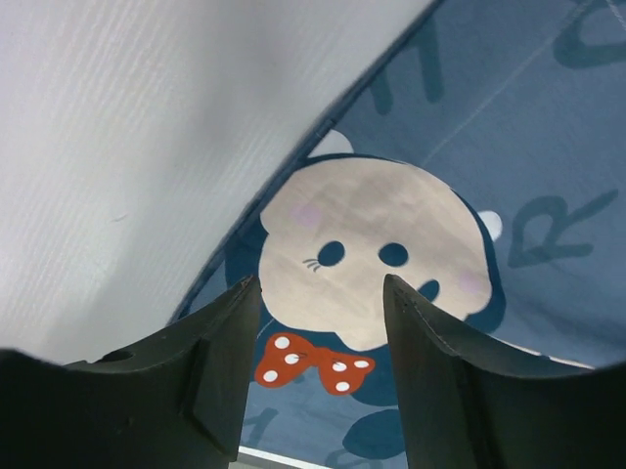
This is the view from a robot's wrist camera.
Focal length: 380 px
Q: what depth is the point at (323,107) at
1. 16.7 cm
2. 68.1 cm
3. 33.7 cm
A: 1
Q: Estimate depth: the point at (275,334).
1. 12.4 cm
2. 23.8 cm
A: 2
Q: Estimate depth: the point at (311,373).
1. 14.6 cm
2. 26.3 cm
A: 2
